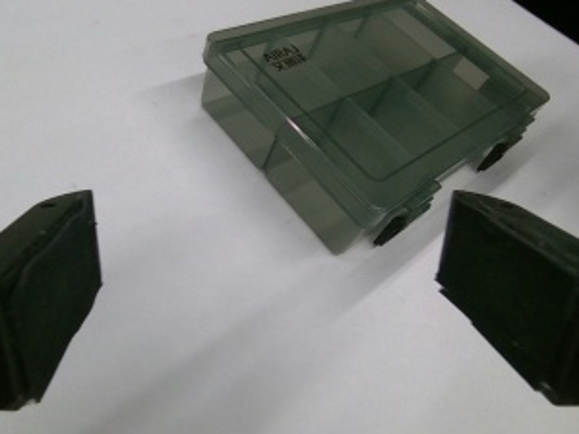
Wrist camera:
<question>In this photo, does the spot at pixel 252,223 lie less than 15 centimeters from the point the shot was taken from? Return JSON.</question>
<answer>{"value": false}</answer>
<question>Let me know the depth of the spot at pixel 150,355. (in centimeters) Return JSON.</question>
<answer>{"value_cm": 16.6}</answer>
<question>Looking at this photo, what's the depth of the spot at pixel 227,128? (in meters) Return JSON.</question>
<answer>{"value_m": 0.246}</answer>
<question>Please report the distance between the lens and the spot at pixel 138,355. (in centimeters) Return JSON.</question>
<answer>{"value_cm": 16.5}</answer>
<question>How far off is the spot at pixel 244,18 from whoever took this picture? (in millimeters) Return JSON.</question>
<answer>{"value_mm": 326}</answer>
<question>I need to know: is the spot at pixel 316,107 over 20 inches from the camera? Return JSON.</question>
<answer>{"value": false}</answer>
